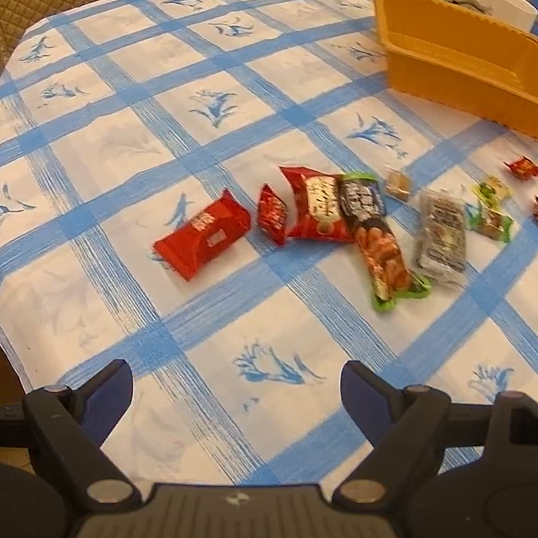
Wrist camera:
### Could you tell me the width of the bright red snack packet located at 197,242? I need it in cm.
3.1 cm, roughly.

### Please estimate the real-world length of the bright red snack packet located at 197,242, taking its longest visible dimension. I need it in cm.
It comes to about 6.4 cm.

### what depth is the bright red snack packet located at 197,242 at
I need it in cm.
The camera is 28.9 cm from the bright red snack packet located at 197,242.

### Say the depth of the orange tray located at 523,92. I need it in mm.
Estimated at 365 mm.

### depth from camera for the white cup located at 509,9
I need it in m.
That's 0.501 m.

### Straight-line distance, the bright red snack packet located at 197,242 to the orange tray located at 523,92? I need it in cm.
About 38.3 cm.

